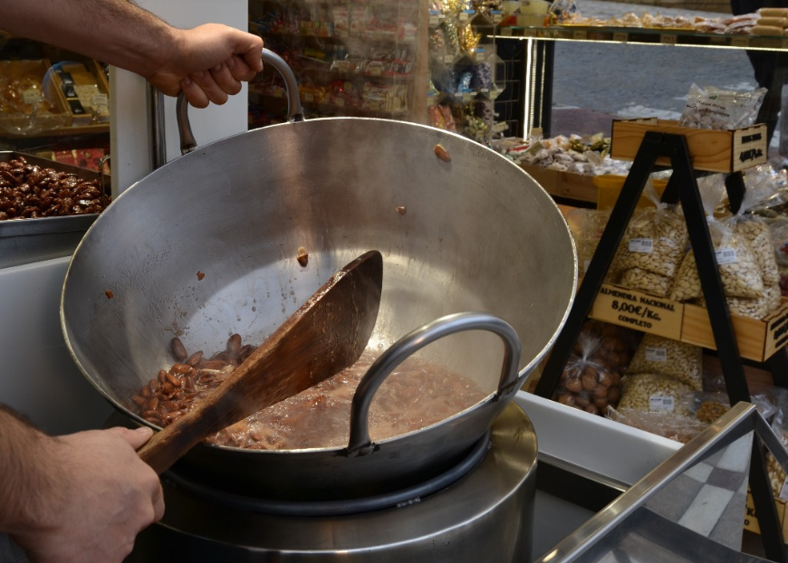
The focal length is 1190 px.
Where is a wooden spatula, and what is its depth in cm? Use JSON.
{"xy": [285, 359], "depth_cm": 124.9}
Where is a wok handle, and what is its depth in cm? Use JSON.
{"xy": [416, 345], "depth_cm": 106.0}
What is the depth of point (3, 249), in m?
1.527
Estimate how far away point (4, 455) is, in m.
0.994
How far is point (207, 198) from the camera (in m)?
1.498
